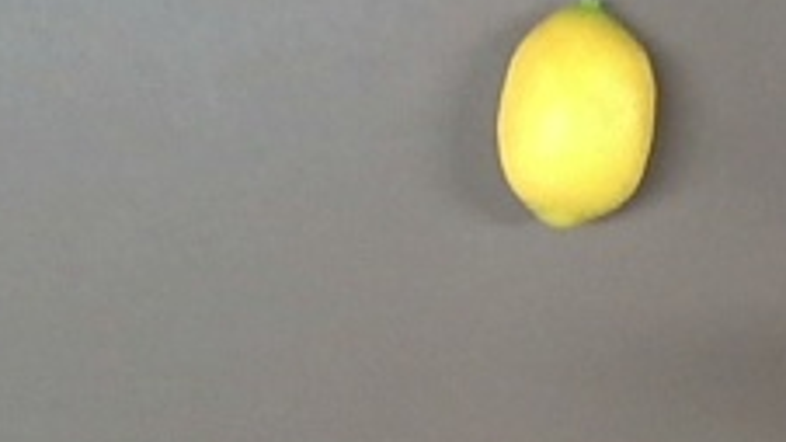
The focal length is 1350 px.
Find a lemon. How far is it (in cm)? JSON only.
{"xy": [575, 113], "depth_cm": 52.2}
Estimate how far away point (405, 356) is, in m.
0.591
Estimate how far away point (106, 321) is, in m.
0.588
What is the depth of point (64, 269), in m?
0.585
